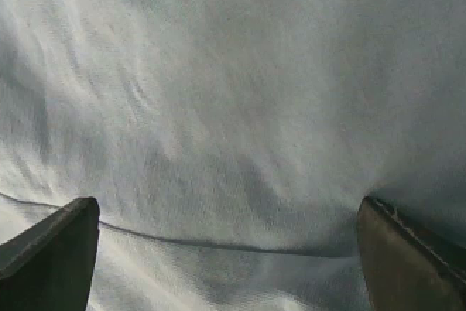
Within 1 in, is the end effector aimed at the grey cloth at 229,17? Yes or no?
no
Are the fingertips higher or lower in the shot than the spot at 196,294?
higher
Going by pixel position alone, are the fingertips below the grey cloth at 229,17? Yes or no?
yes
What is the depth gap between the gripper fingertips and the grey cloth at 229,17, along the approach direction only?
3.6 cm
